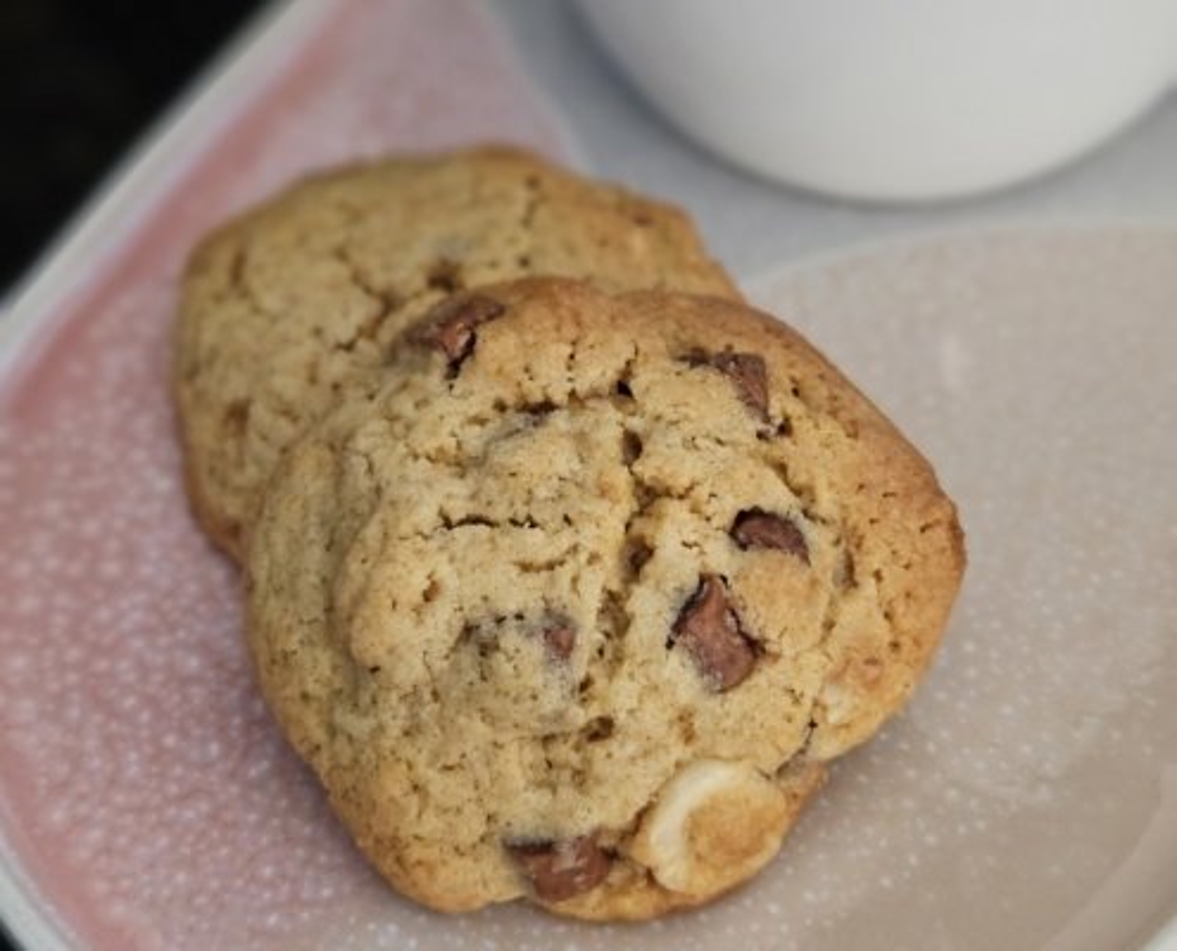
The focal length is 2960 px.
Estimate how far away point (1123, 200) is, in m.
0.37
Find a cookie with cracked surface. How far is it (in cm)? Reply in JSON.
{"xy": [590, 595], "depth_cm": 29.0}
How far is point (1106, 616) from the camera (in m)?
0.32
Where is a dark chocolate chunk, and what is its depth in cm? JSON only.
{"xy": [714, 635], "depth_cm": 28.9}
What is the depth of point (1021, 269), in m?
0.35
